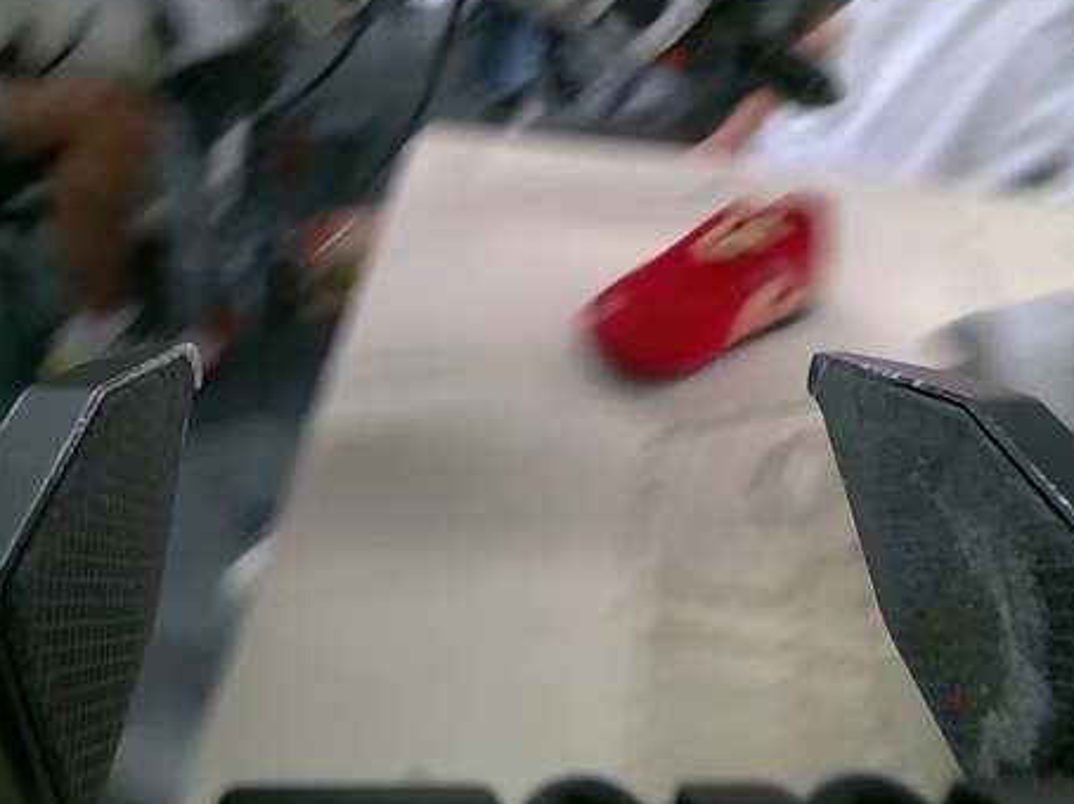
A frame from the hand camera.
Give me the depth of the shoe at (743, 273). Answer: 48.3 cm
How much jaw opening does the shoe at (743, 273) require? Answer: 6.2 cm
